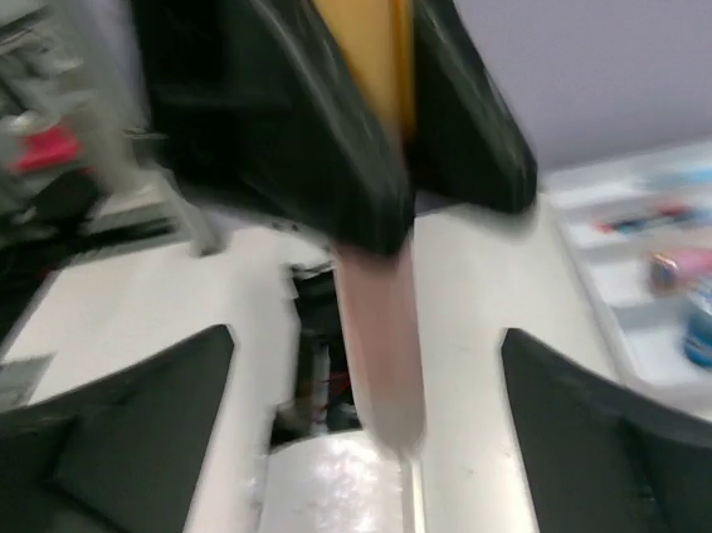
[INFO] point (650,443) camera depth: 63mm.
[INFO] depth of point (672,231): 579mm.
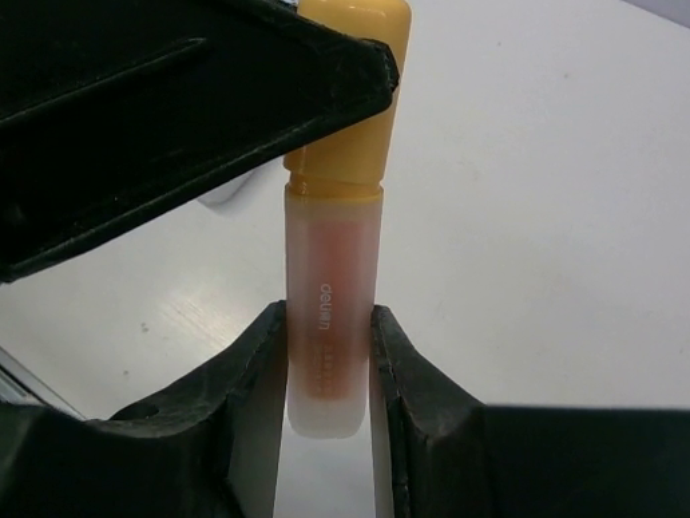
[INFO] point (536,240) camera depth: 482mm.
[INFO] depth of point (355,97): 105mm.
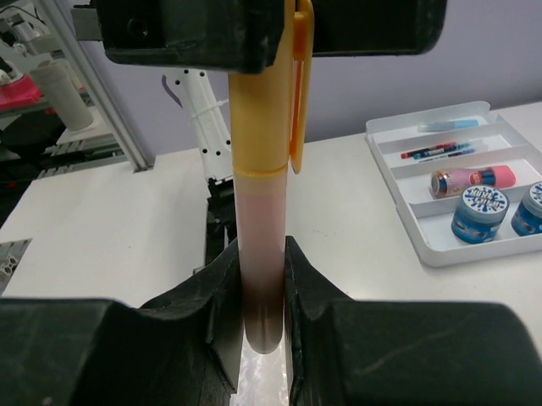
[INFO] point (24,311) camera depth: 33mm.
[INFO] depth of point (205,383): 67mm.
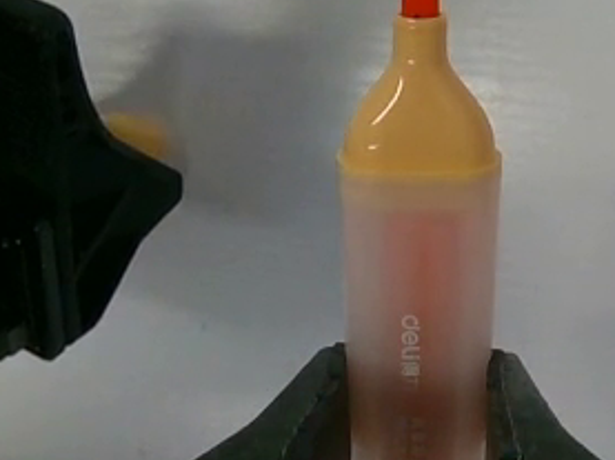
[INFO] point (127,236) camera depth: 281mm.
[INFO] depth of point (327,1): 297mm.
